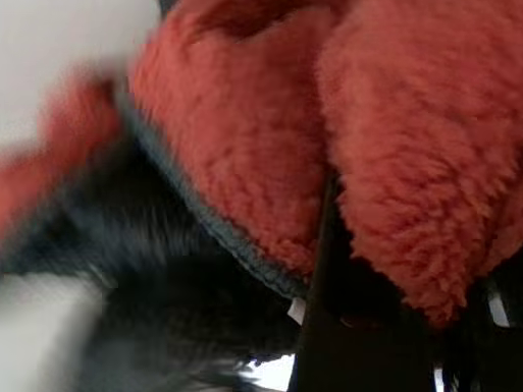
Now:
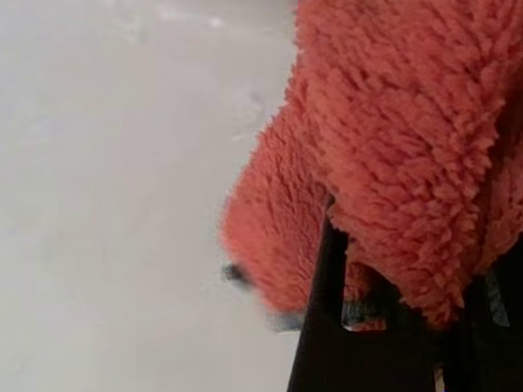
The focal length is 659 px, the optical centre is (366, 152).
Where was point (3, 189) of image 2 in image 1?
out of view
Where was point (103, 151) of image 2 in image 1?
out of view
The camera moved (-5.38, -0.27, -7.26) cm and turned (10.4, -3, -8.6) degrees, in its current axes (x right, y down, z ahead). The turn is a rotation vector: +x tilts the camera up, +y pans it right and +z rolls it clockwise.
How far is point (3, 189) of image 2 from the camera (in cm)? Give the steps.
Same point in image 1: out of view, so can't triangulate
Depth by eye ≈ 21.7 cm
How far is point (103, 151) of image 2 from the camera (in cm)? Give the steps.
Same point in image 1: out of view, so can't triangulate
Depth by eye ≈ 21.2 cm
